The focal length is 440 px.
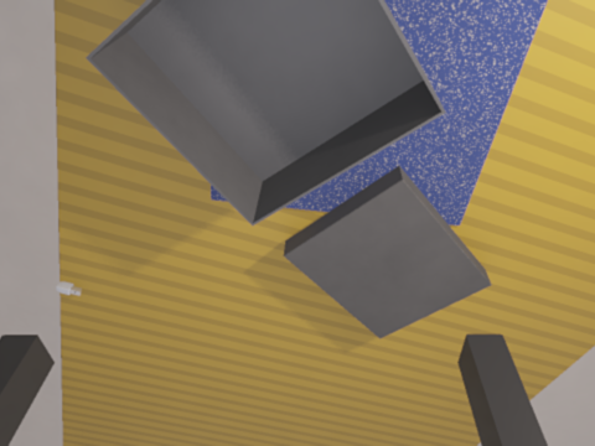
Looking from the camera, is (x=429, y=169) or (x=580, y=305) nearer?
(x=429, y=169)

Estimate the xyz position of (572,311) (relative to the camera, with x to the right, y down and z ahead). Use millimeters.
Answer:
(375, 121, 584)

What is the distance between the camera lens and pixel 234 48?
15.63 inches

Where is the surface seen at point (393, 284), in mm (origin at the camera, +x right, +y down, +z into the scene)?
(117, 74, 526)

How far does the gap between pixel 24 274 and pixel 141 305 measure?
48.64 inches

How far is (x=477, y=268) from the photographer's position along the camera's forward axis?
0.505m

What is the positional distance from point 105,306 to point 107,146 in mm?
261

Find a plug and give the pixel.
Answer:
(68,289)

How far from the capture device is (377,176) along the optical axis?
1.546ft

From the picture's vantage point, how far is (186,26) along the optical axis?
388mm

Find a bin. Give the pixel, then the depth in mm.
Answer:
(269,89), 418 mm

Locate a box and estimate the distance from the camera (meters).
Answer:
(387,255), 0.499 meters

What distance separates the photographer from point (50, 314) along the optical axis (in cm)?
172.8

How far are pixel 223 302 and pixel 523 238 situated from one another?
1.295ft

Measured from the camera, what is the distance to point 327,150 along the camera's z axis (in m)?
0.428

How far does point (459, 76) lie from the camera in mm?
401

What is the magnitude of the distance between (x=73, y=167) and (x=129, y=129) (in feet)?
0.285

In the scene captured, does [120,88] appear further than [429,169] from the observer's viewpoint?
No

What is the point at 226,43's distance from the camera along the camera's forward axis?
39.5 centimetres

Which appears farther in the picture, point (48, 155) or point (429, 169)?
point (48, 155)
